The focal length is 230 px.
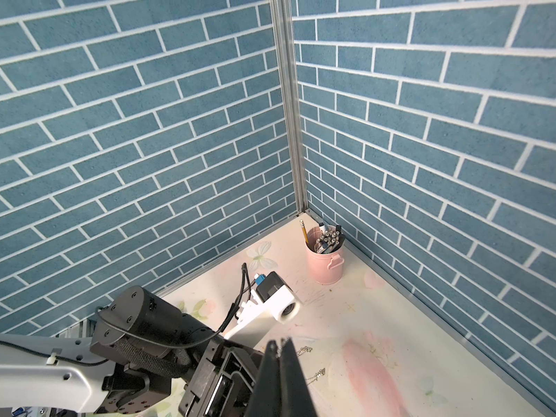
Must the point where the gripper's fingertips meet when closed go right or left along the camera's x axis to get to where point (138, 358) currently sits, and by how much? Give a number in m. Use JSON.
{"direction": "left", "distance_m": 0.141}

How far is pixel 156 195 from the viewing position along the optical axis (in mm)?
582

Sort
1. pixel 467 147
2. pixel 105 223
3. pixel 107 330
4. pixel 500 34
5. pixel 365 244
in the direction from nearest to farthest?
pixel 107 330 < pixel 500 34 < pixel 467 147 < pixel 105 223 < pixel 365 244

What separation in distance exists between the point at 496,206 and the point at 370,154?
8.97 inches

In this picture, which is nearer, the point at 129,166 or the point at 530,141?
the point at 530,141

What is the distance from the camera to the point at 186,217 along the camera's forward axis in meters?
0.657

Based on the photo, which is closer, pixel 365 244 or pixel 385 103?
pixel 385 103

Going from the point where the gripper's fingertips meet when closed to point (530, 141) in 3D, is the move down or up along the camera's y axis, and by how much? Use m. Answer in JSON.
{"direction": "up", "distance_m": 0.128}

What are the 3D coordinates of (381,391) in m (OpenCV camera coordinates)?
(0.195, 0.322, 0.435)

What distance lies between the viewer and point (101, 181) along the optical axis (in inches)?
19.86

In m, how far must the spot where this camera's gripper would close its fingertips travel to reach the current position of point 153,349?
0.207

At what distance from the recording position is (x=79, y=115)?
1.436 ft

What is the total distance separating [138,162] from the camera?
52.7cm

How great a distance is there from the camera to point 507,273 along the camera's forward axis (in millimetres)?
367

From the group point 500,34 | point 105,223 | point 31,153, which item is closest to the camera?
point 500,34

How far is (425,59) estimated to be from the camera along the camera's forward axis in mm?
348

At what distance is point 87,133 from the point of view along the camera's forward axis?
0.455m

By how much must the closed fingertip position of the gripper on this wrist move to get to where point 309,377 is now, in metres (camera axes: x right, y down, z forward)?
(0.064, 0.266, 0.373)

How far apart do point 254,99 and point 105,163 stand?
0.370m

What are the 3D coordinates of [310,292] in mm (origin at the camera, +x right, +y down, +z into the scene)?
(85, 204, 602)

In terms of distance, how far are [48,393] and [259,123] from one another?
60.1 centimetres

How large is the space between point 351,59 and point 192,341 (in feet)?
1.648

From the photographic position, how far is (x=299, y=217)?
31.69 inches

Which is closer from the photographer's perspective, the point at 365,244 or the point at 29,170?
the point at 29,170

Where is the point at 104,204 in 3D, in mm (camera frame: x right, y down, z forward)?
(-397, -9, 526)

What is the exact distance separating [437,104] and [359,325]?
429mm

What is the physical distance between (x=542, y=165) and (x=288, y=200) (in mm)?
629
